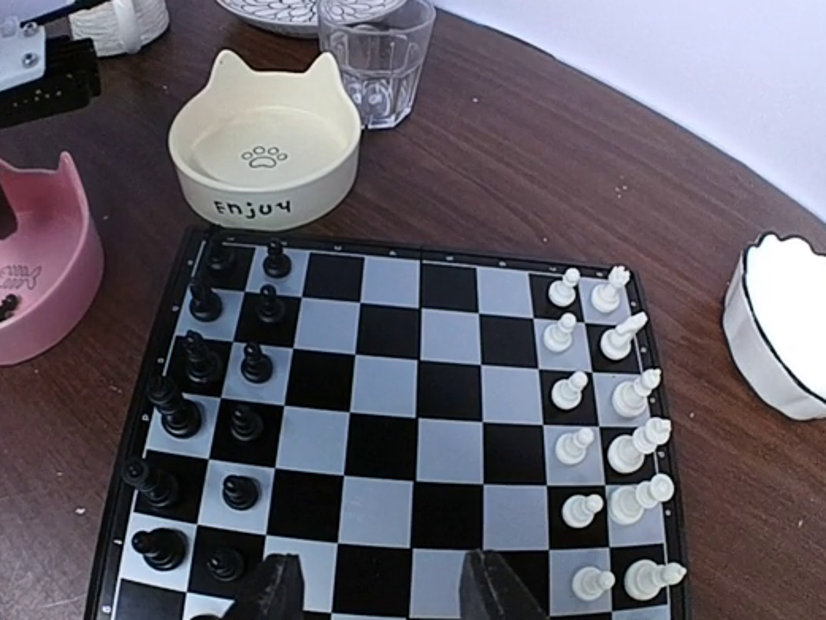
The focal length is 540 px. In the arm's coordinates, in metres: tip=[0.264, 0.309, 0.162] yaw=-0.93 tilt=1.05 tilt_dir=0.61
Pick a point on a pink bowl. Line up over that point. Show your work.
Pink bowl: pixel (46, 262)
Where the gripper would land: (366, 610)
Error right in the picture ≈ -0.202 m
Error up in the picture ≈ 0.182 m
Picture right, in the arm's axes = (cos(yaw), sin(yaw)) = (cos(-0.93), sin(-0.93)) = (0.598, -0.802)
Picture up, in the arm's axes = (-sin(yaw), cos(yaw)) = (0.802, 0.598)
Move = error right × picture right + error up × picture up = -0.202 × (0.598, -0.802) + 0.182 × (0.802, 0.598) = (0.025, 0.271) m
Goal = tip + move = (0.264, 0.309) + (0.025, 0.271) = (0.289, 0.580) m
Length of the move = √(0.025² + 0.271²) = 0.272 m
Lined up already (within 0.02 m)? 0.272 ≥ 0.02, so no
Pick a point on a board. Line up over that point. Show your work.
Board: pixel (403, 457)
Where the gripper would land: (366, 610)
Error right in the picture ≈ 0.018 m
Error up in the picture ≈ 0.070 m
Picture right, in the arm's axes = (cos(yaw), sin(yaw)) = (cos(-0.93), sin(-0.93)) = (0.598, -0.802)
Picture up, in the arm's axes = (-sin(yaw), cos(yaw)) = (0.802, 0.598)
Move = error right × picture right + error up × picture up = 0.018 × (0.598, -0.802) + 0.070 × (0.802, 0.598) = (0.067, 0.027) m
Goal = tip + move = (0.264, 0.309) + (0.067, 0.027) = (0.331, 0.336) m
Length of the move = √(0.067² + 0.027²) = 0.072 m
Lined up already (within 0.02 m)? 0.072 ≥ 0.02, so no
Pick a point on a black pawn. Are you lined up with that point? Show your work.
Black pawn: pixel (256, 367)
Where the gripper would land: (366, 610)
Error right in the picture ≈ -0.053 m
Error up in the picture ≈ 0.112 m
Picture right, in the arm's axes = (cos(yaw), sin(yaw)) = (cos(-0.93), sin(-0.93)) = (0.598, -0.802)
Picture up, in the arm's axes = (-sin(yaw), cos(yaw)) = (0.802, 0.598)
Move = error right × picture right + error up × picture up = -0.053 × (0.598, -0.802) + 0.112 × (0.802, 0.598) = (0.058, 0.109) m
Goal = tip + move = (0.264, 0.309) + (0.058, 0.109) = (0.322, 0.418) m
Length of the move = √(0.058² + 0.109²) = 0.123 m
Lined up (within 0.02 m)? 0.123 ≥ 0.02, so no
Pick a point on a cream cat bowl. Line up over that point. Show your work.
Cream cat bowl: pixel (265, 143)
Where the gripper would land: (366, 610)
Error right in the picture ≈ -0.071 m
Error up in the picture ≈ 0.291 m
Picture right, in the arm's axes = (cos(yaw), sin(yaw)) = (cos(-0.93), sin(-0.93)) = (0.598, -0.802)
Picture up, in the arm's axes = (-sin(yaw), cos(yaw)) = (0.802, 0.598)
Move = error right × picture right + error up × picture up = -0.071 × (0.598, -0.802) + 0.291 × (0.802, 0.598) = (0.191, 0.231) m
Goal = tip + move = (0.264, 0.309) + (0.191, 0.231) = (0.455, 0.540) m
Length of the move = √(0.191² + 0.231²) = 0.300 m
Lined up already (within 0.02 m)? 0.300 ≥ 0.02, so no
